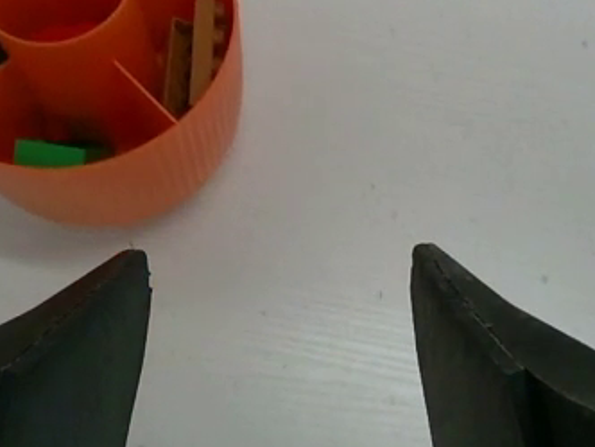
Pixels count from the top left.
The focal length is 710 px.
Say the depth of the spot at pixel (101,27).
0.275 m
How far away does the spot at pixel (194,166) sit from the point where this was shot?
0.327 m
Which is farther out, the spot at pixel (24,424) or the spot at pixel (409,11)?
the spot at pixel (409,11)
